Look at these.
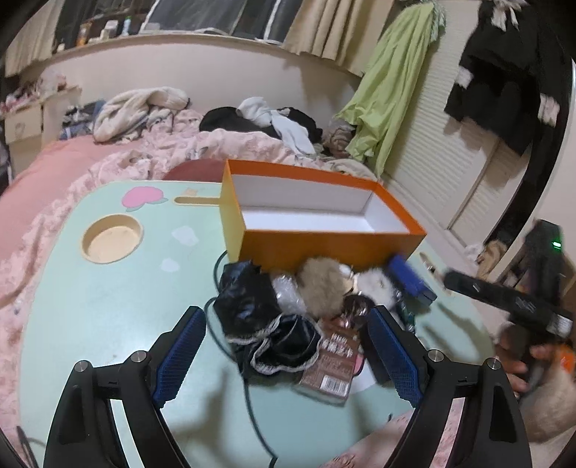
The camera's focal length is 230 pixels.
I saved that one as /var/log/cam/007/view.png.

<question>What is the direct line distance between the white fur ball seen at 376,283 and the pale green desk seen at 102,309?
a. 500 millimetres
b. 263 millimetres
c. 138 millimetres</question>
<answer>b.</answer>
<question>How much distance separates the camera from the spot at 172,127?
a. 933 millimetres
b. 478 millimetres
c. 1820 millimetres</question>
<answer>a.</answer>
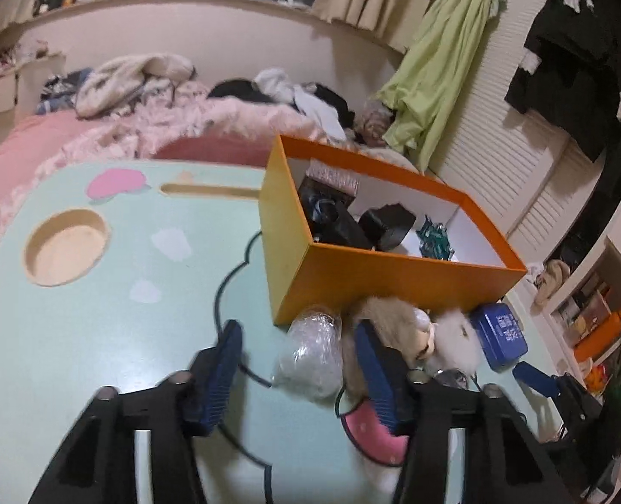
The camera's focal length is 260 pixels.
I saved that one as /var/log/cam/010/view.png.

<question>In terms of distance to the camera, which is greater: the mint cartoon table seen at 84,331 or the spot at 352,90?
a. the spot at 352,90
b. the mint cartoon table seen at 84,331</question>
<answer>a.</answer>
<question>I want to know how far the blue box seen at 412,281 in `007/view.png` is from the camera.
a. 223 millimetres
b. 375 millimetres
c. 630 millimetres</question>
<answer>a.</answer>
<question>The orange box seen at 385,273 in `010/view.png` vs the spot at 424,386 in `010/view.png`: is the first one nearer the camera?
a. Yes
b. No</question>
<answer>b.</answer>
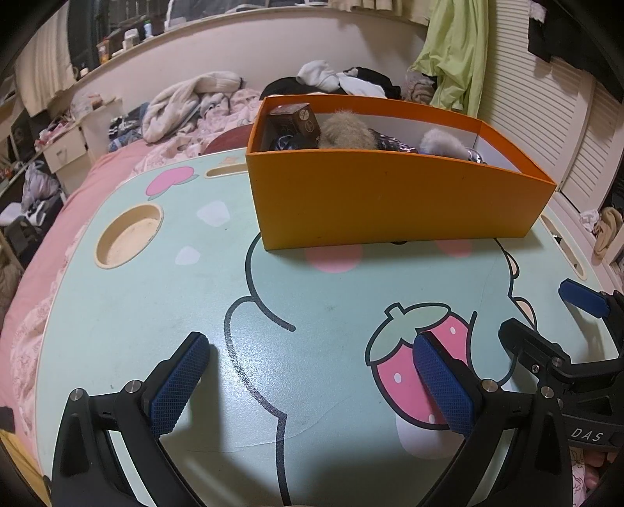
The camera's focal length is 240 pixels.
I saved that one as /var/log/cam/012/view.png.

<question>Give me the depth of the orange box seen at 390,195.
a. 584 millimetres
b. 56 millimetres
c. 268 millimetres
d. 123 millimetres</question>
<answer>d.</answer>
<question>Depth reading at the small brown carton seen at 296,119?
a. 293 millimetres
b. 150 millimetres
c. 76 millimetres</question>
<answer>b.</answer>
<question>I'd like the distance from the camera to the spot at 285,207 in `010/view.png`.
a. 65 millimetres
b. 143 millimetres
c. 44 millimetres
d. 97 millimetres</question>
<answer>b.</answer>
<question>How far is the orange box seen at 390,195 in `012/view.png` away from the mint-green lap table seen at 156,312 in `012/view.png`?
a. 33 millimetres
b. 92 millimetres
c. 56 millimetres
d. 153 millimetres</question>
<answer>d.</answer>
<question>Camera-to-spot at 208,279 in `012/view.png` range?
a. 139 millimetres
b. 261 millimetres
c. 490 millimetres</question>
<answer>a.</answer>
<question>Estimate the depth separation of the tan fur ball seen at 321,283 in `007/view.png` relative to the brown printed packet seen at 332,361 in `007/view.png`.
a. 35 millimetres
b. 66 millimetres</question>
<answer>a.</answer>
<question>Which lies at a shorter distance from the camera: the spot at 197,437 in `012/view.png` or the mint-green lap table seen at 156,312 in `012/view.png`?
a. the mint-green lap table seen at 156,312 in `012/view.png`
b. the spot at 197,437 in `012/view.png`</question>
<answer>b.</answer>
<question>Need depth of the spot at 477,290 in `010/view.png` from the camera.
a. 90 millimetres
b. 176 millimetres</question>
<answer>b.</answer>
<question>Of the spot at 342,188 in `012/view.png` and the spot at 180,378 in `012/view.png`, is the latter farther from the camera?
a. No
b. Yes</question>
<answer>a.</answer>
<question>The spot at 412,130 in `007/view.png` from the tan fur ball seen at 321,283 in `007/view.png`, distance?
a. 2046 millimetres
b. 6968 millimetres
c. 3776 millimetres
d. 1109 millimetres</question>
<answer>d.</answer>
